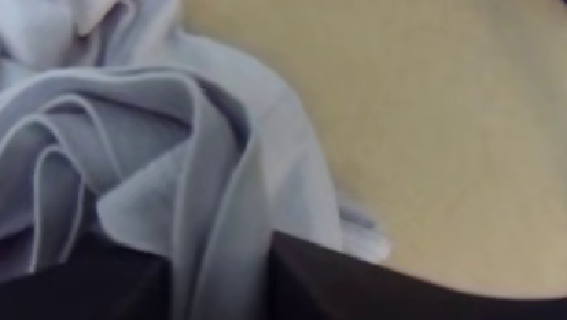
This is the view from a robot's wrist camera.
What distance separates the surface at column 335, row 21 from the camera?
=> 28 centimetres
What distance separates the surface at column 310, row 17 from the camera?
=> 27 centimetres
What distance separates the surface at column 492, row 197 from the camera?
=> 30 centimetres
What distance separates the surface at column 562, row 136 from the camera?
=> 35 centimetres
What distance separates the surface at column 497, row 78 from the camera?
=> 33 centimetres
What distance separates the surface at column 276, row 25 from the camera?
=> 26 centimetres
